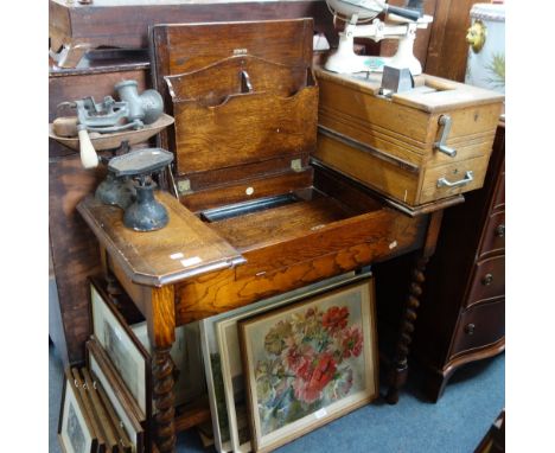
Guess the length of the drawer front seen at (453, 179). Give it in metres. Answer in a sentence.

Physically, the drawer front seen at (453, 179) is about 0.22 metres in length.

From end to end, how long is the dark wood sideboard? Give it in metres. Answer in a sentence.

End to end, the dark wood sideboard spans about 0.99 metres.

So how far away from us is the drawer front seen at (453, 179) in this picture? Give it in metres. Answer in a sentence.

The image puts the drawer front seen at (453, 179) at a depth of 2.50 metres.

